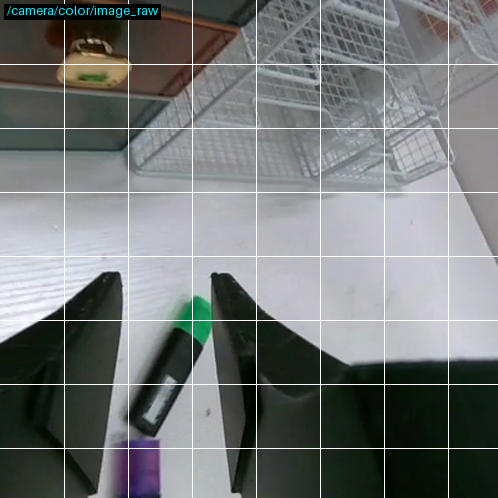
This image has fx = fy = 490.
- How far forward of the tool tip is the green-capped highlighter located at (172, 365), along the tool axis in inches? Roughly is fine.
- ~2 inches
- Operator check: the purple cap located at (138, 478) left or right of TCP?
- left
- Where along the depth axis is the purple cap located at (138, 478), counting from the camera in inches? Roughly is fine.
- ~12 inches
